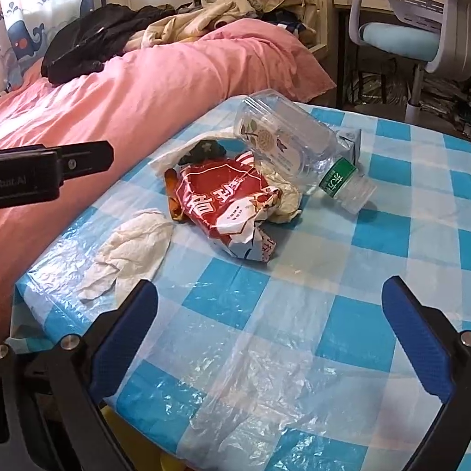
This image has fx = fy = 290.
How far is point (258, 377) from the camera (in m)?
0.168
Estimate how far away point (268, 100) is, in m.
0.283
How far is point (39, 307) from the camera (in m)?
0.198
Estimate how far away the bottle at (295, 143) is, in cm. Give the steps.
Physical size ≈ 16.0 cm
Edges: (241, 103), (369, 199)
Size in pixels = √((369 − 241)² + (199 − 103)²) = 160 px
Distance from the camera = focal length × physical size ÷ size in pixels = 290 × 16.0 ÷ 160 = 29.0 cm
